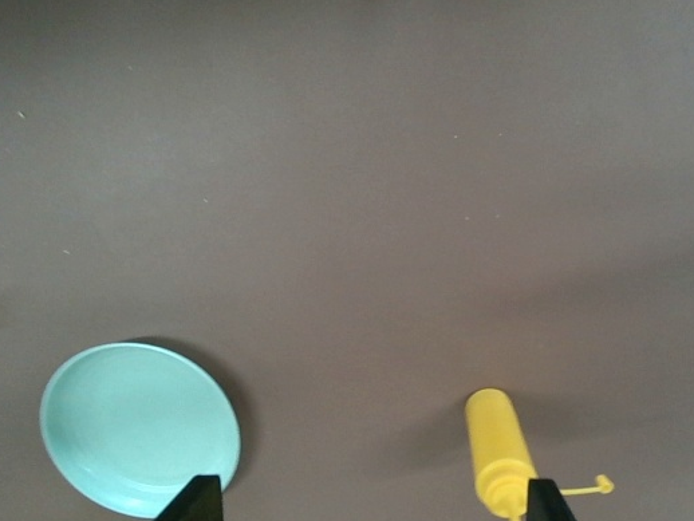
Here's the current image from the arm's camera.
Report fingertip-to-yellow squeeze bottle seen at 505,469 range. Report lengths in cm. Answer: 26.0
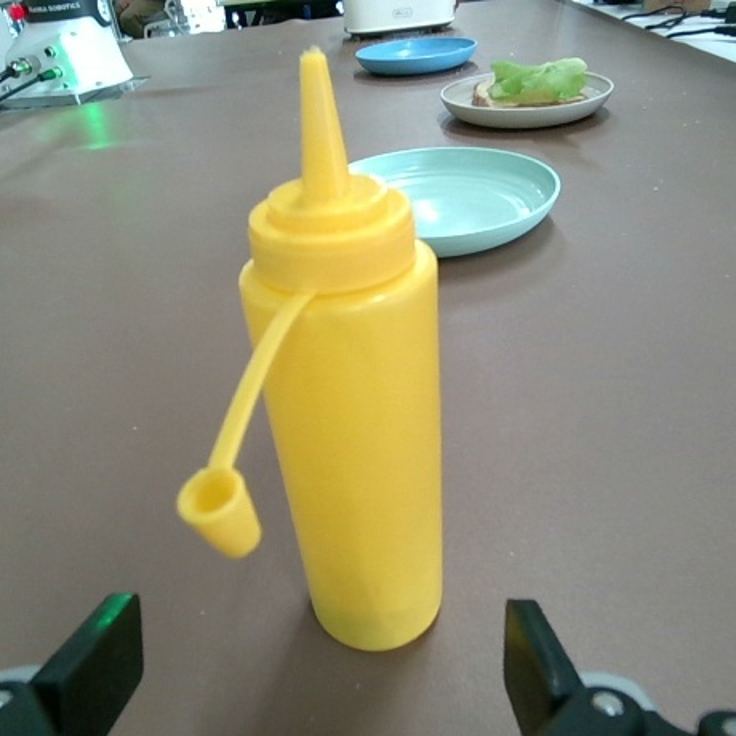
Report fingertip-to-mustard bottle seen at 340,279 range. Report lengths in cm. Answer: 9.0
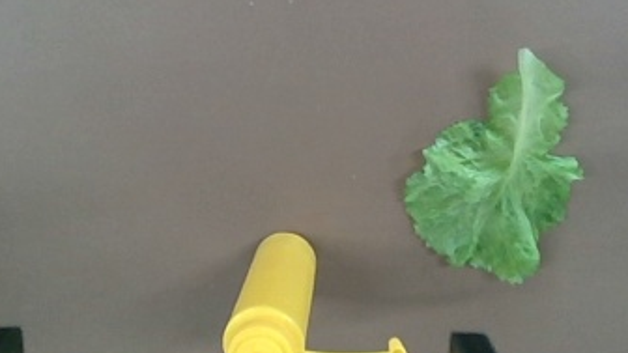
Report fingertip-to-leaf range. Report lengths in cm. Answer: 38.8
